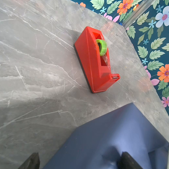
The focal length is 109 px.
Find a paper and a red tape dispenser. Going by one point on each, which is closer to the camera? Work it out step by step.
Paper: pixel (99, 150), depth ≈ 9.6 cm
Red tape dispenser: pixel (95, 60), depth ≈ 27.5 cm
Compare the depths: 9.6 < 27.5
Closer to the camera: paper
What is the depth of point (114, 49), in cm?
47.9
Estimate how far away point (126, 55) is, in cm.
53.0
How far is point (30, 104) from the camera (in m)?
0.20
